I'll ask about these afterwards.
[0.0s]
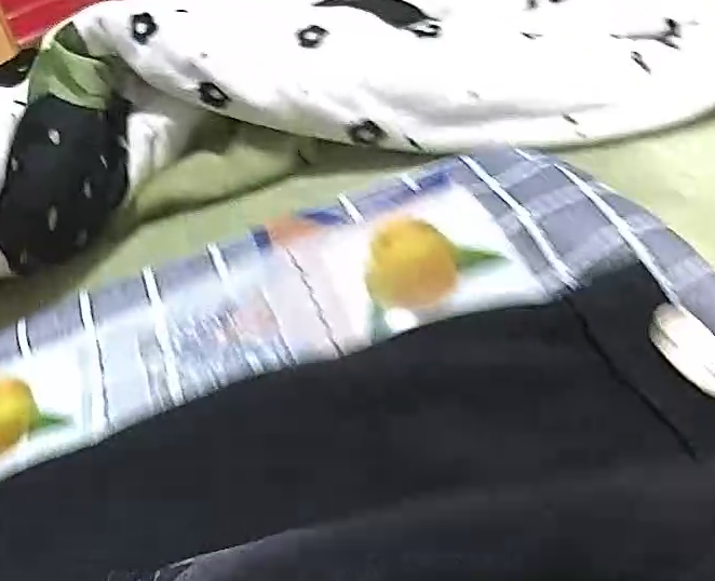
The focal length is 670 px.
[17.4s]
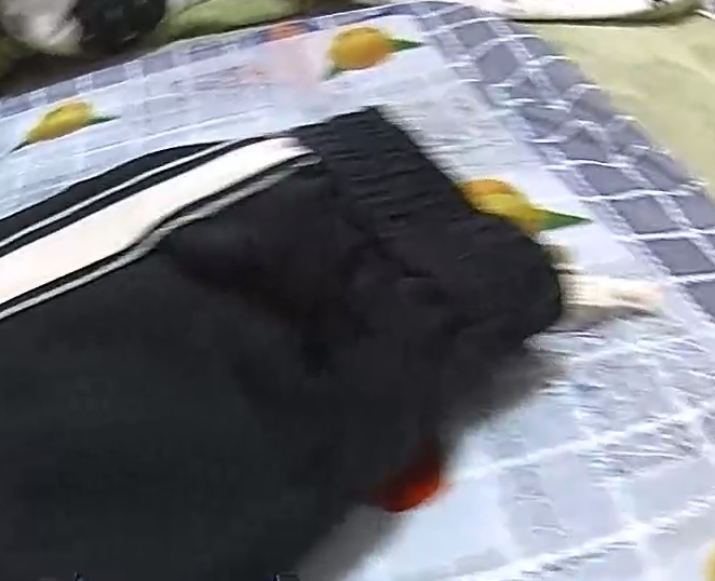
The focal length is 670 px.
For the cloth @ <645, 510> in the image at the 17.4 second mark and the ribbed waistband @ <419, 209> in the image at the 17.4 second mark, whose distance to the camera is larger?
The ribbed waistband
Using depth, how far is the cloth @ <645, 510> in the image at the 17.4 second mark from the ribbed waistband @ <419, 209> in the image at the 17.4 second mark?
~5.3 inches
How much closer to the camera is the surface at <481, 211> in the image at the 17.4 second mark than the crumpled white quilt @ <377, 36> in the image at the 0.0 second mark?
9.5 inches
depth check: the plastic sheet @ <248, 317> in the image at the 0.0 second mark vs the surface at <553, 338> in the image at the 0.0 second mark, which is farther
The plastic sheet @ <248, 317> in the image at the 0.0 second mark
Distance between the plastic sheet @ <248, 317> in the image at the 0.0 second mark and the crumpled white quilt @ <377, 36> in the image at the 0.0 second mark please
~10.6 inches
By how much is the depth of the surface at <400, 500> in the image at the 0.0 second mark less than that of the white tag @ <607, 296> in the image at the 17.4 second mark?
1.8 inches
